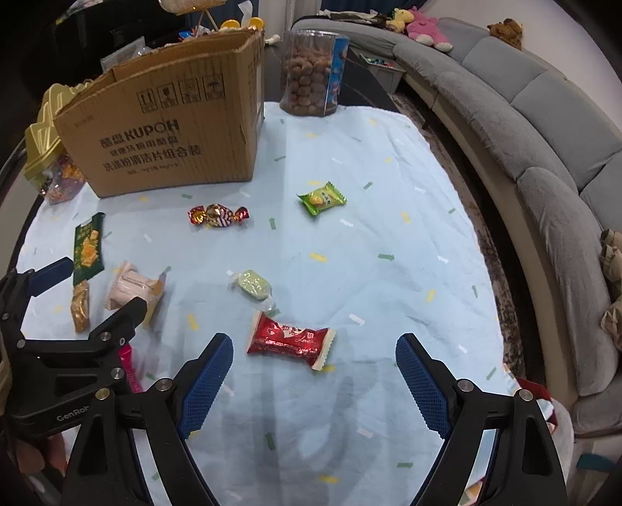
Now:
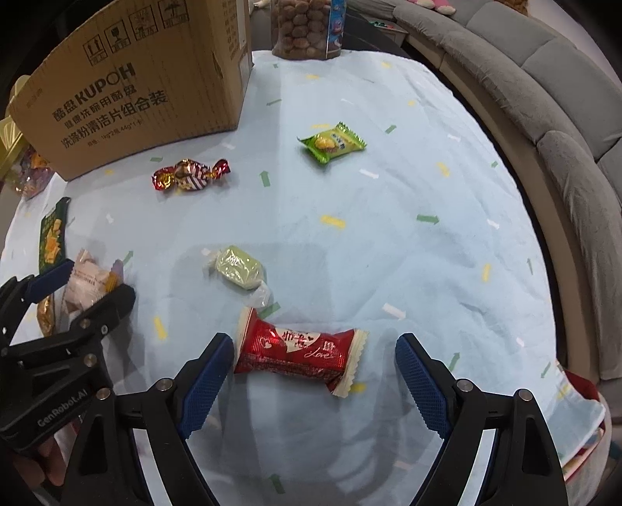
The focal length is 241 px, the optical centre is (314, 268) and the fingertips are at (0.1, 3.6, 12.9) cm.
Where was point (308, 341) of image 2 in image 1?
[297, 331]
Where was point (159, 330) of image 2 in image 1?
[193, 323]
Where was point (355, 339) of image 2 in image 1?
[327, 334]
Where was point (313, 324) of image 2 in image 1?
[301, 324]
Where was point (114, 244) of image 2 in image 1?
[151, 258]
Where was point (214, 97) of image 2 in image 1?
[238, 157]
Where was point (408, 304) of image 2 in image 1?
[367, 315]
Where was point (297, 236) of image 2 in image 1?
[293, 266]
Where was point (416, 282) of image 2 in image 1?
[374, 300]
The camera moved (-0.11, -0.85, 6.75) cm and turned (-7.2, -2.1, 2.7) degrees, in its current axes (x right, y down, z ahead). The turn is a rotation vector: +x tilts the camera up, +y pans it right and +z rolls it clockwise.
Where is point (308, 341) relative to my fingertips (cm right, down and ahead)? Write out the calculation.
Same point in image 1: (297, 331)
Lens distortion: small
Without the rotation = (297, 331) rotated by (7.2, 2.1, -2.7) degrees = (308, 300)
Shift in y = 300 − 341 = -41 px
Pixels from centre = 300 − 268 = 32 px
Depth = (focal length × move down − pixels from centre × move ahead) ÷ shift = (241 × (-0.85) − 32 × 6.75) ÷ (-41) = (-204.85 − 216) ÷ (-41) = -420.85 ÷ (-41) = 10.3 cm
Right of the camera = (x − centre x) × depth ÷ focal length = (308 − 314) × 10.3 ÷ 241 = -0.3 cm
Down from the camera = (y − centre y) × depth ÷ focal length = (341 − 268) × 10.3 ÷ 241 = 3.1 cm
From the fingertips = (right, down, depth) − fingertips = (-0.3, 3.1, 10.3) − (0.1, 3.6, 12.9) = (-0.4, -0.5, -2.6) cm
If I closed now, would that point be between the fingertips? maybe
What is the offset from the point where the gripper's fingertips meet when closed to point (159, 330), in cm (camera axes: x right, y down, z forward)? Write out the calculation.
Same point in image 1: (193, 323)
Lens distortion: too large to triangulate
Depth ≈ 11.7 cm
Right of the camera ≈ -9.1 cm
Down from the camera ≈ 3.7 cm
From the fingertips = (right, down, depth) − fingertips = (-9.1, 3.7, 11.7) − (0.1, 3.6, 12.9) = (-9.2, 0.1, -1.2) cm
If I closed now, would that point be between the fingertips? no
